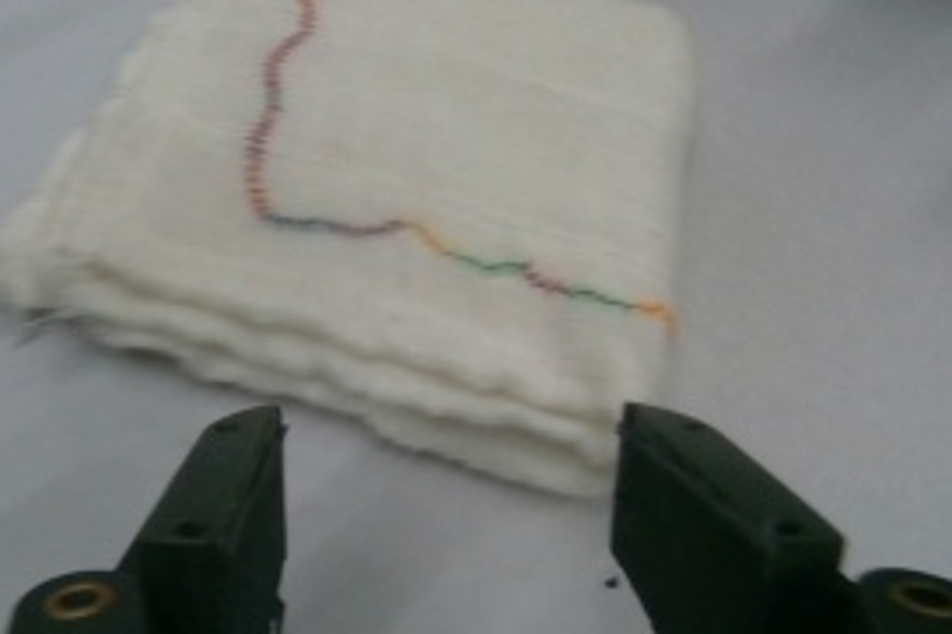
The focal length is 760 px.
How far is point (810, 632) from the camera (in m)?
0.070
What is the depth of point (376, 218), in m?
0.158
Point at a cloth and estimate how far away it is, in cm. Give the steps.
Pixel: (348, 215)
Edge pixels: (114, 93), (671, 271)
Apparent size = √((671 − 114)² + (271 − 93)²) = 585 px
True size ≈ 13.0 cm
Depth = focal length × true size / apparent size = 760 × 13.0 / 585 = 16.9 cm
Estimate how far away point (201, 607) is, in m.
0.071
